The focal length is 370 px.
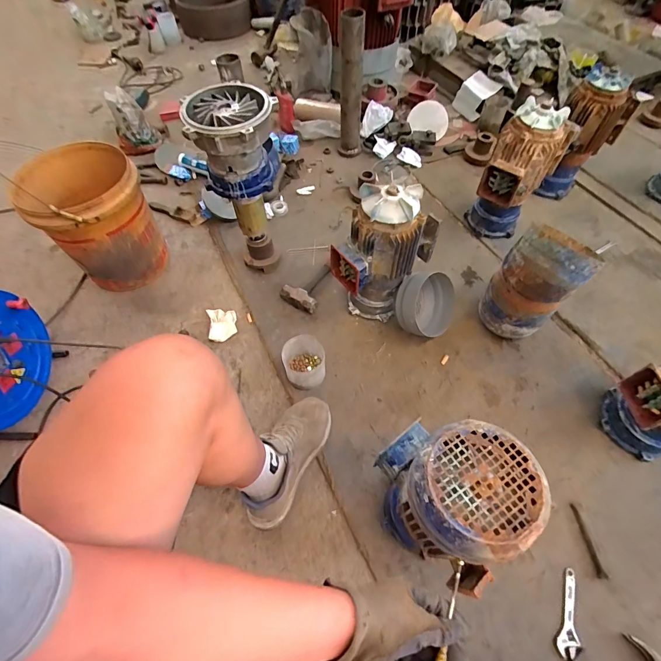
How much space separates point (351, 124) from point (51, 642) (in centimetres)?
159.7

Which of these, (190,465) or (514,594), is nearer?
(190,465)

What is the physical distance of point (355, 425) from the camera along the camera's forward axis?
3.056 ft

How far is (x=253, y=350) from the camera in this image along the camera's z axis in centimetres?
107.1

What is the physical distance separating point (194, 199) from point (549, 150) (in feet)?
4.012

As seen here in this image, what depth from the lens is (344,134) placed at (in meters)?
1.495

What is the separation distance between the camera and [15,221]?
1357 millimetres

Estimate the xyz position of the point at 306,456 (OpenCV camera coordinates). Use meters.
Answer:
(-0.056, 0.293, 0.847)

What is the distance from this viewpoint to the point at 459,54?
1821 mm

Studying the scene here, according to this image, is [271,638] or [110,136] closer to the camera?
[271,638]

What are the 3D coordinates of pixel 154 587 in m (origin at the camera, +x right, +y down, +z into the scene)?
(-0.163, 0.238, 0.339)

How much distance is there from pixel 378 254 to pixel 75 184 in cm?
94.1

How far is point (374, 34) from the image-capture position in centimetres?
152.5

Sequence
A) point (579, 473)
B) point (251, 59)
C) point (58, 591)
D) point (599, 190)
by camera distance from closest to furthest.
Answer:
point (58, 591) → point (579, 473) → point (599, 190) → point (251, 59)

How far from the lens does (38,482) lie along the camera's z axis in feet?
1.161

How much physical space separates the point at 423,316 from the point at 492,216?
460 millimetres

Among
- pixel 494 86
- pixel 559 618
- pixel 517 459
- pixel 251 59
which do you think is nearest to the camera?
pixel 517 459

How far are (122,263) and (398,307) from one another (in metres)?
0.824

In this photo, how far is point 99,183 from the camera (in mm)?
1094

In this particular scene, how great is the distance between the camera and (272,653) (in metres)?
0.365

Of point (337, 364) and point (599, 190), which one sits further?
point (599, 190)

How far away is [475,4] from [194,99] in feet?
7.042

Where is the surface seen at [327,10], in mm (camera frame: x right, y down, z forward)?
(-12, -1416, 1620)
